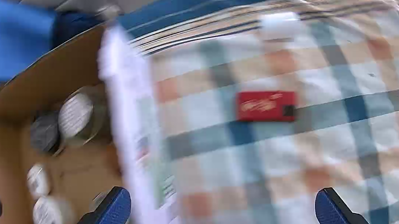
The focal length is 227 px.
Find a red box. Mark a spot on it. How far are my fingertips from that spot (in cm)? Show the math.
Where the fingertips would meet: at (223, 186), depth ≈ 12.9 cm
Red box: at (266, 106), depth ≈ 25.6 cm
Forward = object depth - fingertip depth = 25.6 - 12.9 = 12.7 cm
Right of the fingertips ≈ 5.0 cm
Down from the fingertips ≈ -5.8 cm
Distance = √(forward² + right² + down²) = √(12.7² + 5.0² + (-5.8)²) = 14.8 cm
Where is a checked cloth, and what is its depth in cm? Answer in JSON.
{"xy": [333, 168], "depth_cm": 23.9}
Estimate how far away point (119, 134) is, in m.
0.164
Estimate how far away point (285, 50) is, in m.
0.260
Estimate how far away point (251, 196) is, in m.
0.249
